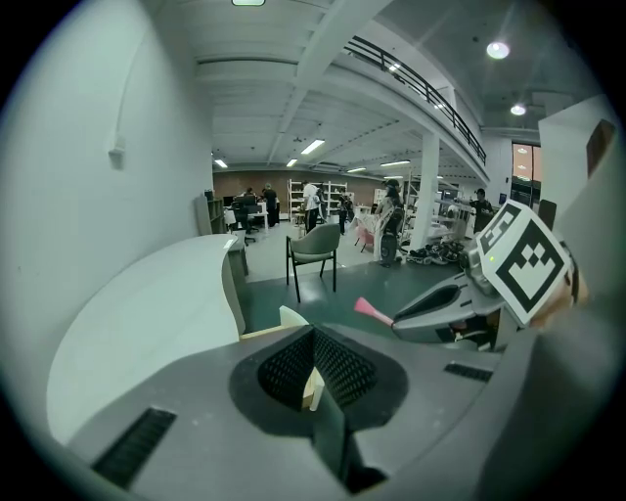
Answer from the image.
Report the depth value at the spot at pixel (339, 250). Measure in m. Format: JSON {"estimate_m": 3.352}
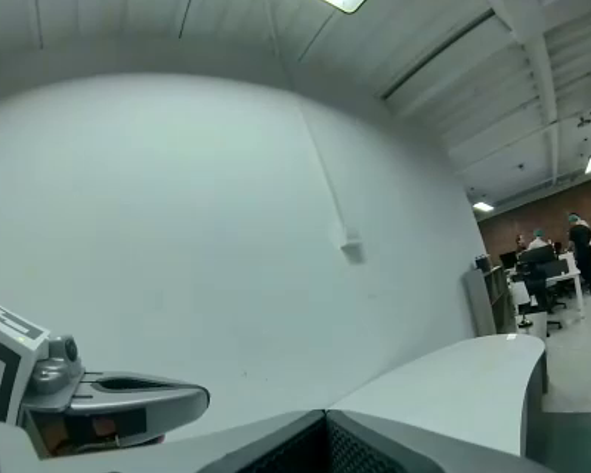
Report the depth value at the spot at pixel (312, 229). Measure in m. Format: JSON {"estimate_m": 0.847}
